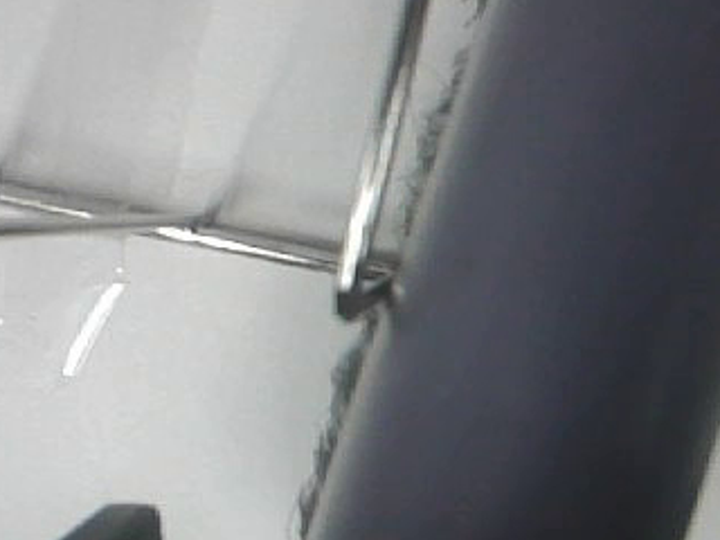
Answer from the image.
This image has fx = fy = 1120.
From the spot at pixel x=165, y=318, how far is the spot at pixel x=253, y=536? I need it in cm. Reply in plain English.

Around 4.3 cm, point to point.

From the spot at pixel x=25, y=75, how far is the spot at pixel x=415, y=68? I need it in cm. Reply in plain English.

Around 6.7 cm, point to point.

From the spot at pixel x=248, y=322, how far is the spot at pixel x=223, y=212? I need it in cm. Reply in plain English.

Around 2.0 cm, point to point.

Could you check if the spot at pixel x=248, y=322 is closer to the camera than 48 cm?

yep

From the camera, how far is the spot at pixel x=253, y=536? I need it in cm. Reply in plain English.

Around 20.6 cm.

